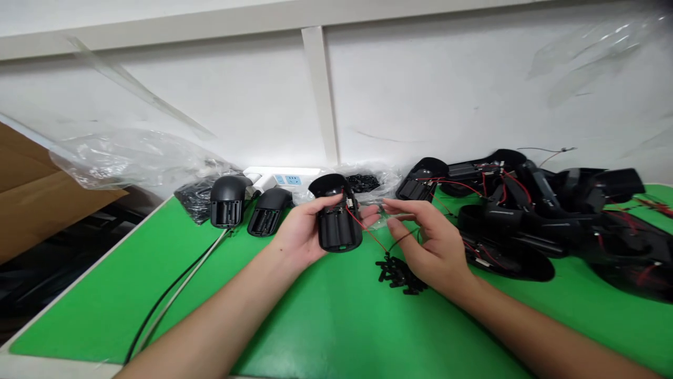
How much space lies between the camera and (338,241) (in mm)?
196

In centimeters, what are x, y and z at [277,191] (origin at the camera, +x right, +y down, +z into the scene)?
(-13.5, 0.7, 35.6)

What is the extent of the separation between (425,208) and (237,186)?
0.324m

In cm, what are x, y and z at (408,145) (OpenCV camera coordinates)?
(14.0, -12.1, 34.0)

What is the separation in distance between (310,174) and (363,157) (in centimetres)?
12.7

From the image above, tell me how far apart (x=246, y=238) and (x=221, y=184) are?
147mm

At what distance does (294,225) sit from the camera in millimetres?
201

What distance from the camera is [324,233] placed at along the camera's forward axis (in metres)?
0.211

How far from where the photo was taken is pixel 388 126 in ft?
1.003

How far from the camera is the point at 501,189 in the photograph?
0.926 ft

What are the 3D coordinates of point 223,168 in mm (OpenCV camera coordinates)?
(-269, -66, 382)

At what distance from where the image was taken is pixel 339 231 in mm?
204

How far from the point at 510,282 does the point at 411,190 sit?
21.4cm

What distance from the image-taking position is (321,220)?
0.226 meters

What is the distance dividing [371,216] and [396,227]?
0.122 ft

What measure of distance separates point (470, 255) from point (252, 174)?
458 mm

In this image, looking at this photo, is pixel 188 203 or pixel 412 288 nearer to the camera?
pixel 412 288

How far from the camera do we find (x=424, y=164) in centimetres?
33.6

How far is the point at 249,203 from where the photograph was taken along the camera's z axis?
1.124ft

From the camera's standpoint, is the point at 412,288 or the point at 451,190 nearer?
the point at 412,288
